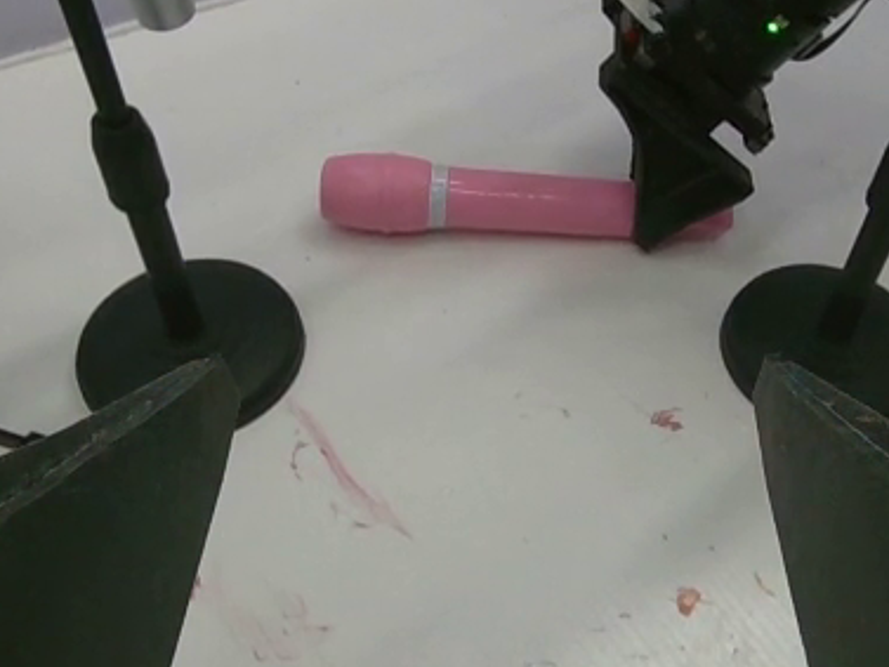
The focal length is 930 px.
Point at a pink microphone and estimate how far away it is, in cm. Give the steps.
Pixel: (392, 194)
Opposite edges: (321, 191), (632, 200)
Size in the image = sqrt((632 - 321)**2 + (200 - 191)**2) = 311 px
Real size ~ 17.3 cm
Distance = focal length * real size / size in the image = 930 * 17.3 / 311 = 51.7 cm
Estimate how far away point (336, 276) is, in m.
0.510
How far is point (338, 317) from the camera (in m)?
0.492
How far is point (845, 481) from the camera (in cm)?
10.9
